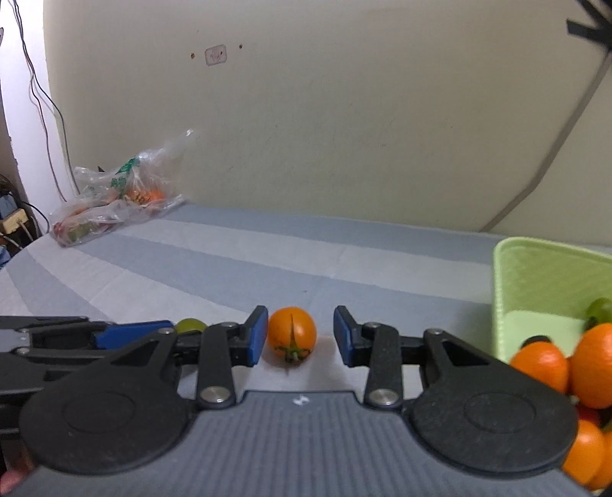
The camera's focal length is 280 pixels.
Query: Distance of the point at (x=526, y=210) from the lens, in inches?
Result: Roughly 10 inches from the viewpoint.
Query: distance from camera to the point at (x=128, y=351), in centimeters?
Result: The camera is 7 centimeters from the point at (x=128, y=351).
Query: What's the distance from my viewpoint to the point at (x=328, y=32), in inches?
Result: The depth is 9 inches.
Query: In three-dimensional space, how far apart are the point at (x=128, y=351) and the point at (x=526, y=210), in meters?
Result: About 0.36 meters.
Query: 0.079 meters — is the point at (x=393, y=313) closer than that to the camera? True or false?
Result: false
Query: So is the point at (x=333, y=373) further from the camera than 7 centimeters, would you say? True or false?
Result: true
